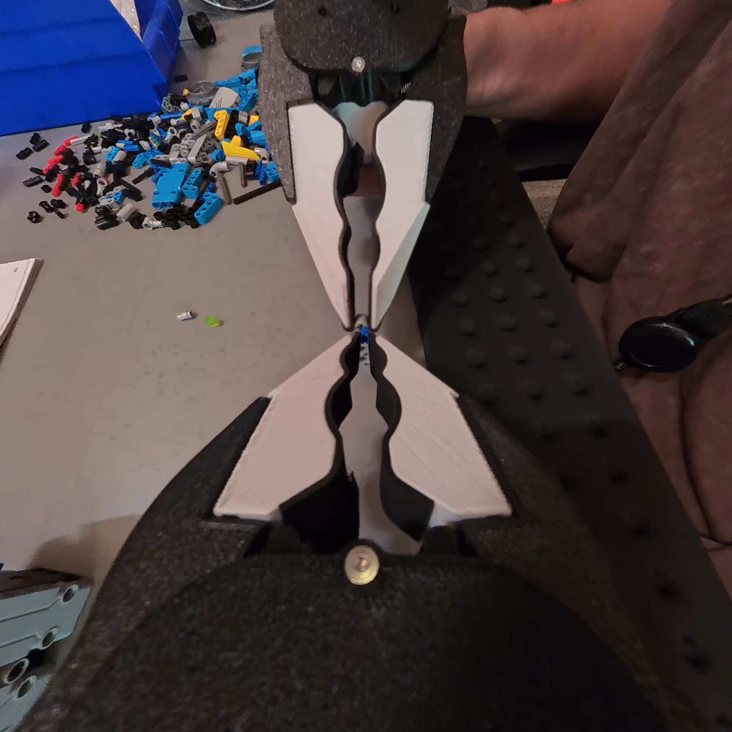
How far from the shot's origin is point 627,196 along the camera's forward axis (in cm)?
19.6

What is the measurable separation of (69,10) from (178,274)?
10.77 inches

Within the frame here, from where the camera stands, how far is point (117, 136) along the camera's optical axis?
0.327 m

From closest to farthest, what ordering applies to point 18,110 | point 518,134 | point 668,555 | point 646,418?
point 668,555
point 646,418
point 518,134
point 18,110

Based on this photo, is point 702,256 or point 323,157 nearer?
point 323,157

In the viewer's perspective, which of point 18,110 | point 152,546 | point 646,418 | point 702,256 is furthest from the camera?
point 18,110

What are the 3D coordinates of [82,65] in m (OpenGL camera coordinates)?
(-0.286, 0.304, -0.310)

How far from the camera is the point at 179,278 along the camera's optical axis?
0.243 meters

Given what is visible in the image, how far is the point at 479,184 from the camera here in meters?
0.239

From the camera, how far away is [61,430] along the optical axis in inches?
7.55

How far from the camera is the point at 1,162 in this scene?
33.1 cm

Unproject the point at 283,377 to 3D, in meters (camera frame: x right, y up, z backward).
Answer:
(-0.054, -0.007, -0.199)

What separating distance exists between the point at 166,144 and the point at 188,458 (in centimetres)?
33.4

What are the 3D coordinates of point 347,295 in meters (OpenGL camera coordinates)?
(-0.009, 0.035, -0.151)

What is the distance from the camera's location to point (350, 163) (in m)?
0.153

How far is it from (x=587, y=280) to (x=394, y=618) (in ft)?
0.970

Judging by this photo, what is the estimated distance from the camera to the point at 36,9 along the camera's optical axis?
27.1cm

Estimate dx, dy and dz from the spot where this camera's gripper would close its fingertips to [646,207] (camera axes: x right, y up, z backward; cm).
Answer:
(16.1, 7.6, -2.3)

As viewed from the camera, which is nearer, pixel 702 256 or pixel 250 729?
pixel 250 729

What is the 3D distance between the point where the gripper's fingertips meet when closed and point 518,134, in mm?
287

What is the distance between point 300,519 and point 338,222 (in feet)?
0.415

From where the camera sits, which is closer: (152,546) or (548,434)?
(152,546)

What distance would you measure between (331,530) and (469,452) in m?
0.112

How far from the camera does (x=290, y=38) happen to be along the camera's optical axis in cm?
13.0

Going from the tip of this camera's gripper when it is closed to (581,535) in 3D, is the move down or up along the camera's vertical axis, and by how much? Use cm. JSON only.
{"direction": "down", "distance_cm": 4.7}

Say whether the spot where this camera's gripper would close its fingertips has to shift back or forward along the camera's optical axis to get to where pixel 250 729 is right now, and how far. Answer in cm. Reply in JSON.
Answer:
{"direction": "back", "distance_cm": 11.6}

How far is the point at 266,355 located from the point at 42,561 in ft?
0.512
